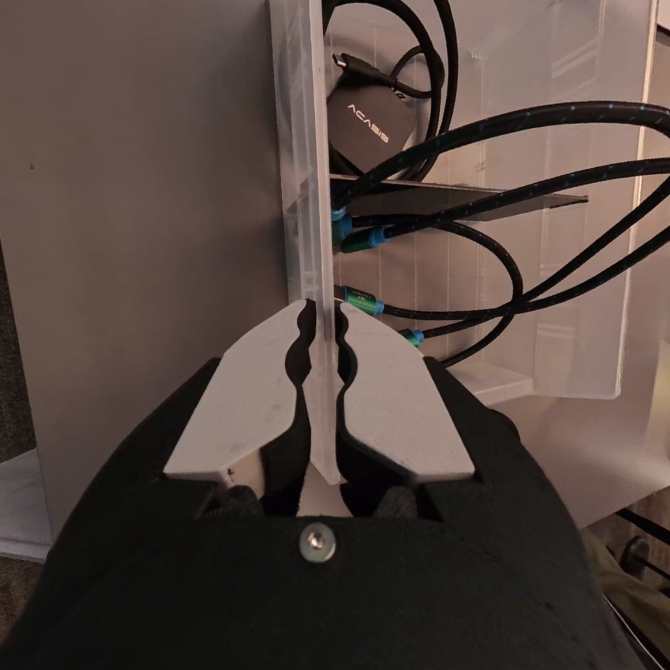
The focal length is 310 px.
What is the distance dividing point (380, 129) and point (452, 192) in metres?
0.095

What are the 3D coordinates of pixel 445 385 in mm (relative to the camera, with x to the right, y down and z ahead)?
(30, 14, 86)

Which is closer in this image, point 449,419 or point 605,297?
point 449,419

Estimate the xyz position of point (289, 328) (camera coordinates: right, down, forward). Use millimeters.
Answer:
(-16, -3, 108)

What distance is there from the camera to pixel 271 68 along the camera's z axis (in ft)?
0.631

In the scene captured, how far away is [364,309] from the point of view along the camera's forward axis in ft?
0.685

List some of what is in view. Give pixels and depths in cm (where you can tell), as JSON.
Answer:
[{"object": "clear plastic box", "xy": [559, 341]}, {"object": "small black switch", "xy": [371, 128], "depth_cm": 21.8}, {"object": "flat dark plate", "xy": [458, 200]}]

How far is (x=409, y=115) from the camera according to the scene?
8.99 inches

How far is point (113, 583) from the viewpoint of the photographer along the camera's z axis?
46 mm

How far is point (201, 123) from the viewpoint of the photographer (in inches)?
7.16

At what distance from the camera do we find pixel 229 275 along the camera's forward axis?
0.660 feet

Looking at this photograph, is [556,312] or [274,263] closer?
[274,263]

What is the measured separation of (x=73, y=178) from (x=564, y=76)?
319mm

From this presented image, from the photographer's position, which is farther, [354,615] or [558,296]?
[558,296]

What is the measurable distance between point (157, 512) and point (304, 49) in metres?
0.161

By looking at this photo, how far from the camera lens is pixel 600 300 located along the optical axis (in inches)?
8.62

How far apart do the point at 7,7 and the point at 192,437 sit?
0.234m

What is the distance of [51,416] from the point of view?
0.175 meters
